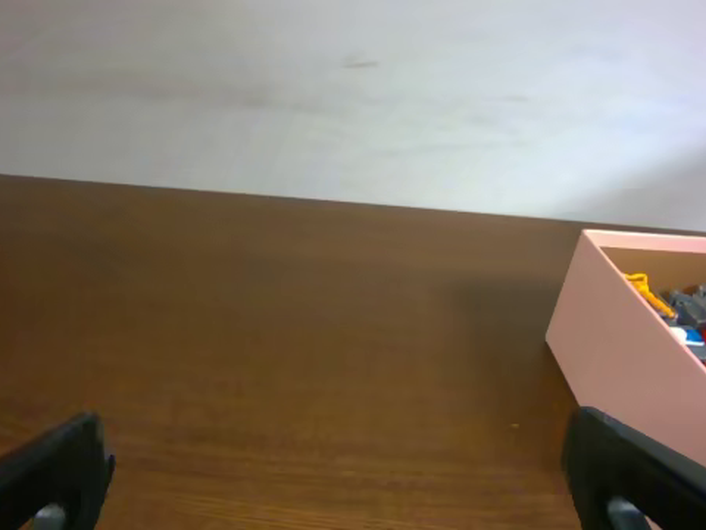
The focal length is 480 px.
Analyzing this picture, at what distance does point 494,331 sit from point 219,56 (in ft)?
1.414

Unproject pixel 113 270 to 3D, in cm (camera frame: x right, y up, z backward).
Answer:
(-22.9, -0.5, -45.1)

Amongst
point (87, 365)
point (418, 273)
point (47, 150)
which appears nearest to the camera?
point (87, 365)

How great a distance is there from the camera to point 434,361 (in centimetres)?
37.2

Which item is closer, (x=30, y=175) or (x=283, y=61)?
(x=283, y=61)

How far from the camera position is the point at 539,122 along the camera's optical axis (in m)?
0.571

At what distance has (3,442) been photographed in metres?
0.281

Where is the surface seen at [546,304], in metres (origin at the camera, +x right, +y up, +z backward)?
(0.181, -0.037, -0.450)

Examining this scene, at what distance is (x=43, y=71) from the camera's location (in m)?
0.570

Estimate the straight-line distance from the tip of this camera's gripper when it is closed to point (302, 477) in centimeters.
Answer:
20.4

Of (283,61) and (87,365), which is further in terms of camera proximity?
(283,61)

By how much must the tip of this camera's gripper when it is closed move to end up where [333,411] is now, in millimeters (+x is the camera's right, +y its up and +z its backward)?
(-10, -64, -226)

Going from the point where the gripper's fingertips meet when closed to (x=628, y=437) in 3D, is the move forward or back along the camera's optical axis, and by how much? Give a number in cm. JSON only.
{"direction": "back", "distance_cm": 1.7}

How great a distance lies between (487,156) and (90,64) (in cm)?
49.4

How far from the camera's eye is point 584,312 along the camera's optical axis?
34.5cm

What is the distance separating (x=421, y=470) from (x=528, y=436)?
0.263ft

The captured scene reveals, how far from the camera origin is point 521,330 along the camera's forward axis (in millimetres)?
414

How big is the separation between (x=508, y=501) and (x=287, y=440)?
0.441 ft

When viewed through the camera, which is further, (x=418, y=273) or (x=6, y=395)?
(x=418, y=273)

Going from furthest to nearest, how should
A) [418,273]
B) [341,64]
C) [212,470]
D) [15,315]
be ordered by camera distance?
[341,64] → [418,273] → [15,315] → [212,470]

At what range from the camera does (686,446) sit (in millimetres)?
231

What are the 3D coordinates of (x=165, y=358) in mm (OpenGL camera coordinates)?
(-140, -70, -353)

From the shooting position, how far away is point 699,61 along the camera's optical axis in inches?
20.87

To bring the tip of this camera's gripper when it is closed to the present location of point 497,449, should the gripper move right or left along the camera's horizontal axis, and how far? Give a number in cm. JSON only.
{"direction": "right", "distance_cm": 9.5}

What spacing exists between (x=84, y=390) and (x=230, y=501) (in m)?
0.139

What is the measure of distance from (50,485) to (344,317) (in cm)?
34.1

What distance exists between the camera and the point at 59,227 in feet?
1.696
